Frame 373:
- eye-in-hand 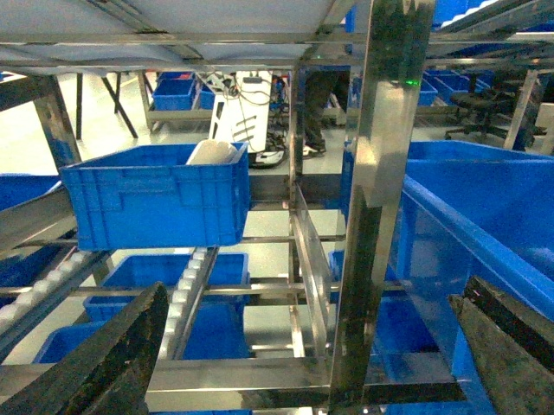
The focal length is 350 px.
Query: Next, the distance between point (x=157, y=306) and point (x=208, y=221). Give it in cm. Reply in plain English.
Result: It's about 57.7 cm.
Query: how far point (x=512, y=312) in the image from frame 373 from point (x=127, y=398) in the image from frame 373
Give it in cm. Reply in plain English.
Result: About 9.0 cm, straight-line.
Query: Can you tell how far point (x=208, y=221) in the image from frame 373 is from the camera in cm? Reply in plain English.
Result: Roughly 65.7 cm.
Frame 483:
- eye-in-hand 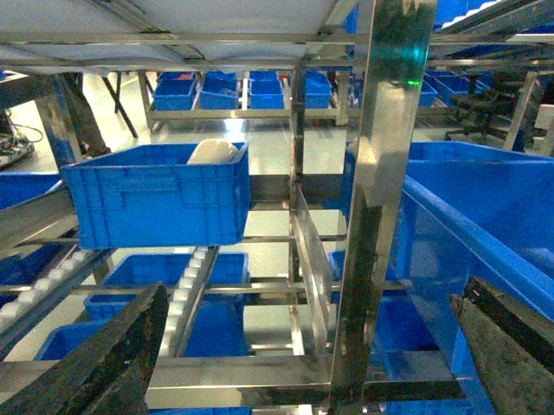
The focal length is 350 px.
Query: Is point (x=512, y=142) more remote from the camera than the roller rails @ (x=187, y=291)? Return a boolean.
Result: true
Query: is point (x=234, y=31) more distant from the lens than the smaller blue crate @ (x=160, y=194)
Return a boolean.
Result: false
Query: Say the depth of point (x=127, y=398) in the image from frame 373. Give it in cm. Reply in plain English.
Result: Roughly 7.9 cm.
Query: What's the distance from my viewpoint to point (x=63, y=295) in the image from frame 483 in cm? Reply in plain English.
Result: It's 58.4 cm away.
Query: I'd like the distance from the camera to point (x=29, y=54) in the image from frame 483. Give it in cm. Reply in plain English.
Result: I'd say 54.6 cm.
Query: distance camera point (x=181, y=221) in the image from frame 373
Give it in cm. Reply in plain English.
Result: Roughly 65.1 cm from the viewpoint.
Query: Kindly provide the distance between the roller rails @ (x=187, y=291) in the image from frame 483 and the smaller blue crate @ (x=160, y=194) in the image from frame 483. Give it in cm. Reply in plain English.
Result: I get 18.9 cm.
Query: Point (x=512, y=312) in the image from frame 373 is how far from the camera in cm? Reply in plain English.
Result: It's 8.1 cm away.
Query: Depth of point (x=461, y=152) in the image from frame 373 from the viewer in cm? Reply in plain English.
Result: It's roughly 100.2 cm from the lens.
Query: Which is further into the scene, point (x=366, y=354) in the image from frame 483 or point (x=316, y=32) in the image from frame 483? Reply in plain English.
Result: point (x=316, y=32) in the image from frame 483
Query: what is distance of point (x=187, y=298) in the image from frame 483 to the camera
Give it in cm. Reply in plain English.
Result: Roughly 54.0 cm.
